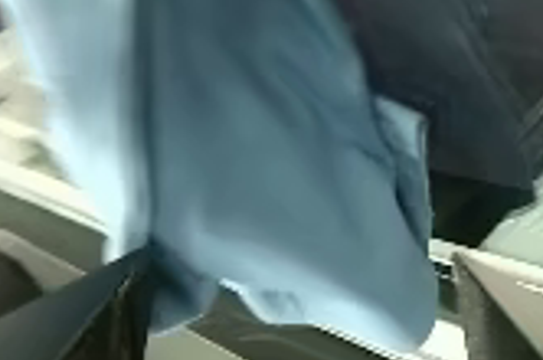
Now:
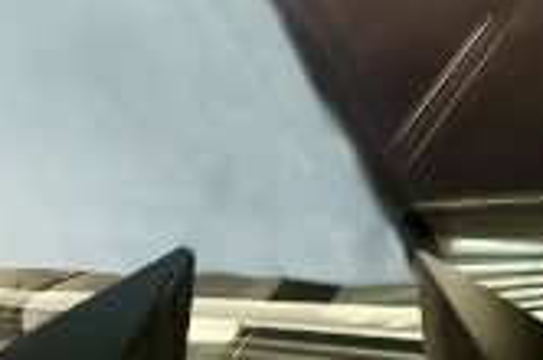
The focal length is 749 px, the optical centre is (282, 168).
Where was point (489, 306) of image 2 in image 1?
on the gripper
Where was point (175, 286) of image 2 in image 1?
on the gripper
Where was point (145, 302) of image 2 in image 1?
on the gripper
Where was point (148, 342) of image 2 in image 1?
on the gripper
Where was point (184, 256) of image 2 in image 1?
on the gripper
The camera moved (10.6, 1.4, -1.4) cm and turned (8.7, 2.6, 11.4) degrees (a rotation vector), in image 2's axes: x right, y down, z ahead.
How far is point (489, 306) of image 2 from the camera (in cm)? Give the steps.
Same point in image 1: it moves with the camera, so can't triangulate
Estimated depth ≈ 13.1 cm
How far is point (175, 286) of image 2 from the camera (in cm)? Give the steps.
Same point in image 1: it moves with the camera, so can't triangulate
Estimated depth ≈ 14.9 cm
